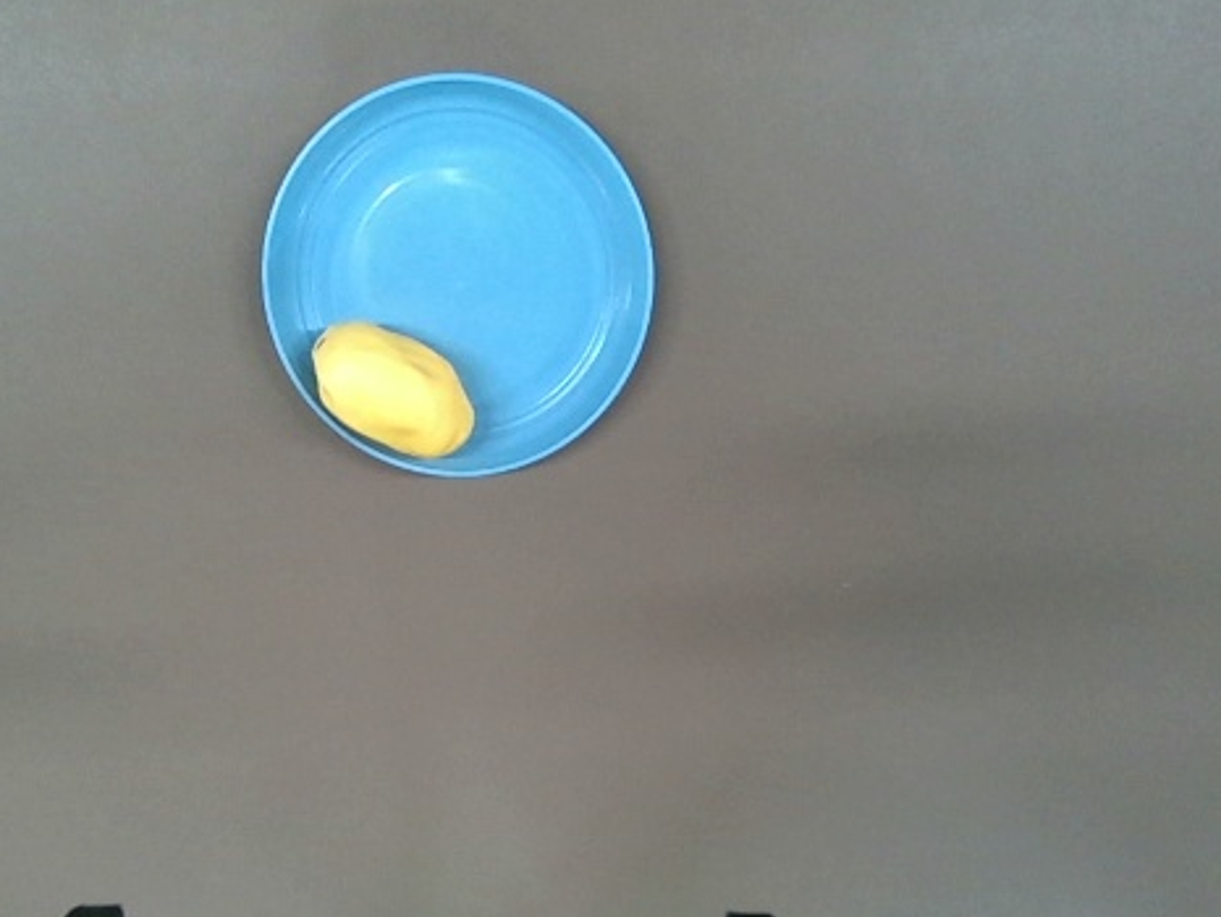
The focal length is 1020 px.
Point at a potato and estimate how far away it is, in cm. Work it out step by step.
Location: (394, 389)
Opposite edges: (312, 353), (472, 427)
Span in pixels = √((472 − 312)² + (427 − 353)²) = 176 px
True span ≈ 8.7 cm
Depth = focal length × true span / span in pixels = 1020 × 8.7 / 176 = 50.4 cm
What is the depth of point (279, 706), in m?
0.618
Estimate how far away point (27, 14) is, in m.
0.497
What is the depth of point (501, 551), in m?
0.586
